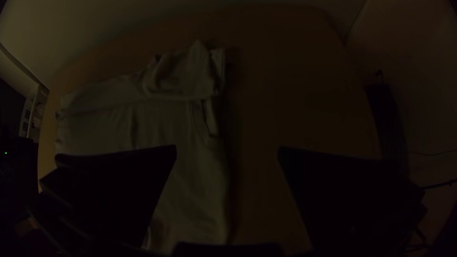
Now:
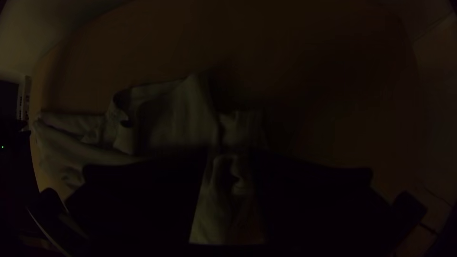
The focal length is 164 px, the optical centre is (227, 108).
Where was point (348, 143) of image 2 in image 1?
[278, 60]
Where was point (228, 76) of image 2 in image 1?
[214, 43]
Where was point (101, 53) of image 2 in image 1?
[142, 45]
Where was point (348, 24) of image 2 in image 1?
[271, 18]
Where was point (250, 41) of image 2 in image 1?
[223, 31]
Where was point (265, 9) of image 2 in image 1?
[229, 20]
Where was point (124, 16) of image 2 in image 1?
[157, 28]
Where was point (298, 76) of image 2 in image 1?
[245, 39]
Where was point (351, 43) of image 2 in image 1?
[272, 25]
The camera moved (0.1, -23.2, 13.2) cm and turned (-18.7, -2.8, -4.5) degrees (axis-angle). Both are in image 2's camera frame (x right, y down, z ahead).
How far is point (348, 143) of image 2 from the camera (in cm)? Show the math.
In image 1: (278, 60)
Lens distortion: too large to triangulate
Depth: about 14.2 cm
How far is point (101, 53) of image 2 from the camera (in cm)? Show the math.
In image 1: (142, 45)
Lens distortion: too large to triangulate
Depth: about 19.9 cm
